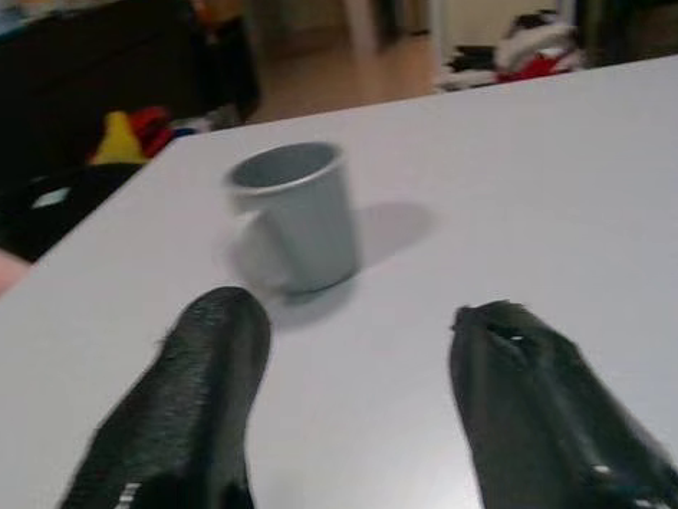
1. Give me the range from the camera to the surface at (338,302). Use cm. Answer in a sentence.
The z-distance from the camera to the surface at (338,302) is 37 cm.
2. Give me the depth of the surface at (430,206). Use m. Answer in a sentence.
The estimated depth of the surface at (430,206) from the camera is 0.45 m.
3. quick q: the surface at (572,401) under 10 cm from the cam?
yep
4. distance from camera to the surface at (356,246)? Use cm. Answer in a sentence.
The distance between the lens and the surface at (356,246) is 38 cm.
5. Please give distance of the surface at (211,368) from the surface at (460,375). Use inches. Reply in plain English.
Straight-line distance, the surface at (211,368) to the surface at (460,375): 2 in.
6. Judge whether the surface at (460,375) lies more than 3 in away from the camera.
yep
